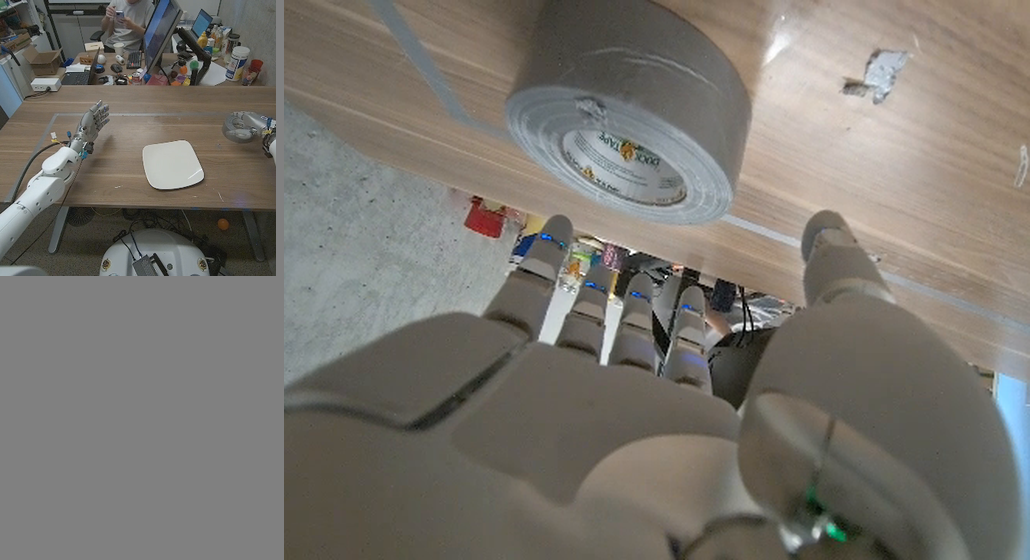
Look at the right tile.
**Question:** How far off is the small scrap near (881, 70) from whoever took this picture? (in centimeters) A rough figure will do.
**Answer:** 15

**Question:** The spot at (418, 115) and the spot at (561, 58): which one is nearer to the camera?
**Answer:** spot at (561, 58)

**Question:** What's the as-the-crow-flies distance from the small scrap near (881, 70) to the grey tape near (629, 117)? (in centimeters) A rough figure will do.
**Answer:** 12

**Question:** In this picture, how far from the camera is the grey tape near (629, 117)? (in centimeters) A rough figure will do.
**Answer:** 16

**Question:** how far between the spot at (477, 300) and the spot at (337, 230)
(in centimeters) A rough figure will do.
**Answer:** 61

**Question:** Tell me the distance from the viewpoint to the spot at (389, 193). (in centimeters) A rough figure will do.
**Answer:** 65

